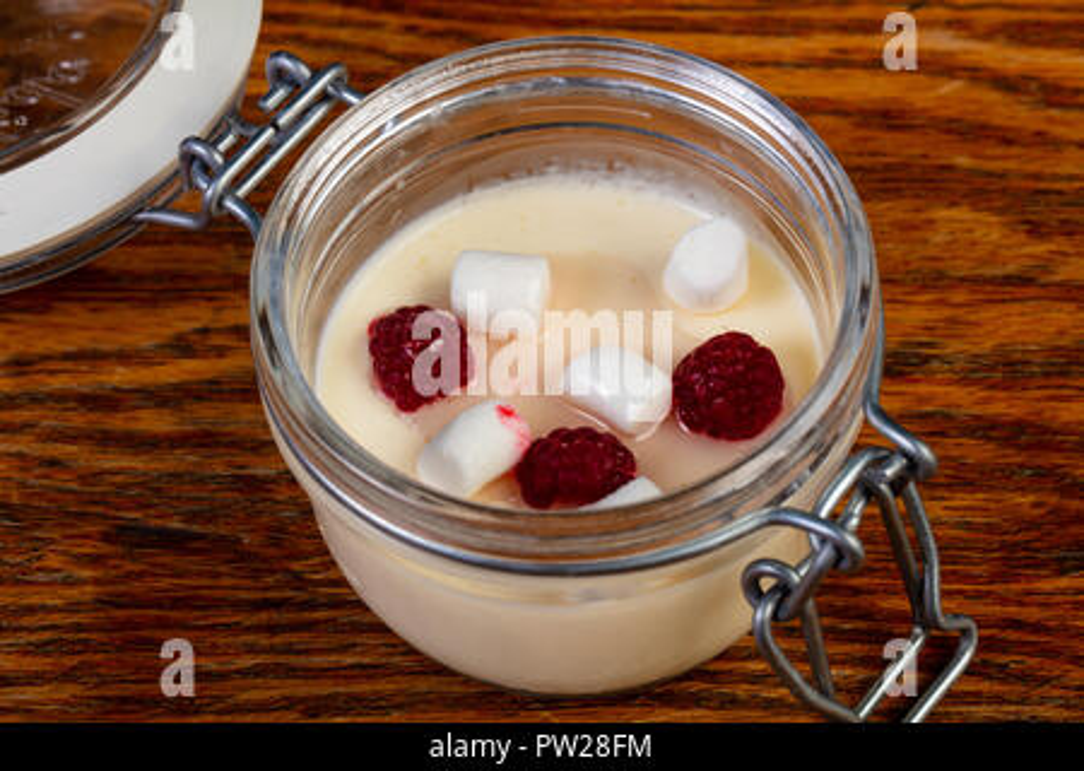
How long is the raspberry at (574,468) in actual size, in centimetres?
1.7 cm.
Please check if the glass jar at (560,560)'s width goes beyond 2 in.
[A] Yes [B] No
[A] Yes
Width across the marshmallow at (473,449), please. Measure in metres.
0.010 m.
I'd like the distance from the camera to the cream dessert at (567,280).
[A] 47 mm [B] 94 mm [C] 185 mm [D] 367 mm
[D] 367 mm
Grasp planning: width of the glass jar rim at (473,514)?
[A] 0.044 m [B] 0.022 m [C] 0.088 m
[C] 0.088 m
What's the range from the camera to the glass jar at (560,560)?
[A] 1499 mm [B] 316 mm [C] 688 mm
[B] 316 mm
